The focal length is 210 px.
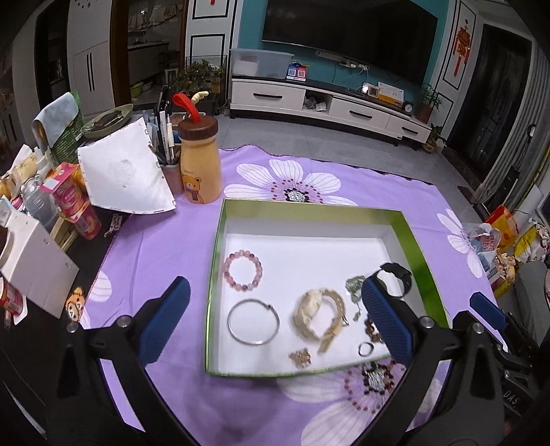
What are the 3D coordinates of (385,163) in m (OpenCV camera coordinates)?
(0.908, -0.448, 1.537)

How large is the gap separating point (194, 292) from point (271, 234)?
0.460ft

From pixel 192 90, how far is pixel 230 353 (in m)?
1.903

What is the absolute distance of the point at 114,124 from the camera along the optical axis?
295mm

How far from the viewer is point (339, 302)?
0.801ft

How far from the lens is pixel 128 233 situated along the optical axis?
282 mm

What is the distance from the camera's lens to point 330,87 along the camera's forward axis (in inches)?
61.46

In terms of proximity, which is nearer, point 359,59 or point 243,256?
point 243,256

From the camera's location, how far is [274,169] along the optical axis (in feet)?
1.465

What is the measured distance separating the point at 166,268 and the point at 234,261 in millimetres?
98

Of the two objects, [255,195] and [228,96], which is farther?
[228,96]

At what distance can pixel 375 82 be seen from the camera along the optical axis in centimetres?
161.6

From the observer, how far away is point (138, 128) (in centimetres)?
30.6

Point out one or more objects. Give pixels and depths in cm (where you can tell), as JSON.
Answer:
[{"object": "black watch", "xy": [395, 279]}, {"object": "gold brooch", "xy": [300, 357], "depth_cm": 20.4}, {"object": "ring", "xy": [365, 349]}, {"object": "white sheet", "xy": [125, 178], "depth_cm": 28.1}, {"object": "white carton", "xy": [32, 261]}, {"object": "bear-printed bottle", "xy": [199, 161], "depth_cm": 29.7}]

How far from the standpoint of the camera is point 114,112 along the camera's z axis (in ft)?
1.099

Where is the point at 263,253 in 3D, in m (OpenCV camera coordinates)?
(-0.017, 0.052, 0.299)

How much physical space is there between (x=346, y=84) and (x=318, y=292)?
2.111m

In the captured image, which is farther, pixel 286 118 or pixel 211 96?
pixel 286 118
